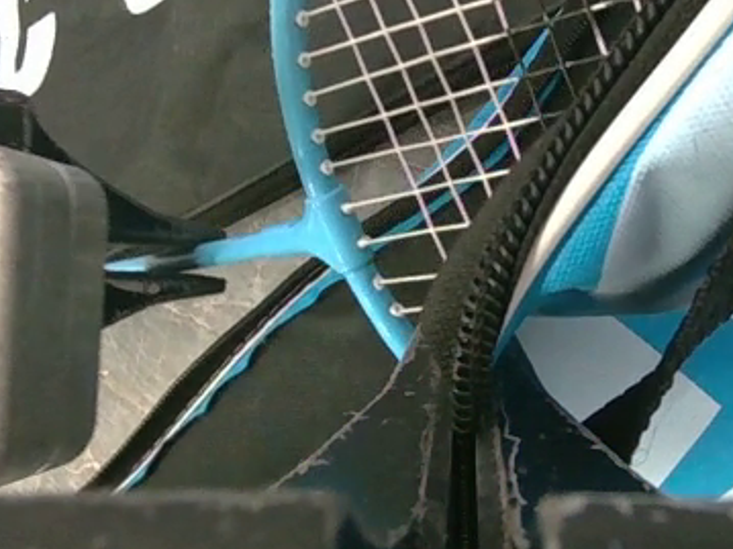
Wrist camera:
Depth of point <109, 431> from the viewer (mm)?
Estimated at 403mm.
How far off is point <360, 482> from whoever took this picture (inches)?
Roughly 3in from the viewpoint.
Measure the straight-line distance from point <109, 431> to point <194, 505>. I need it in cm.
It's about 39cm.
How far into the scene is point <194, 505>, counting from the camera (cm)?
The depth is 4cm.
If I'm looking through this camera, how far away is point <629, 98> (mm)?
It's roughly 109mm from the lens.
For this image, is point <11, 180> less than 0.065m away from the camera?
No.
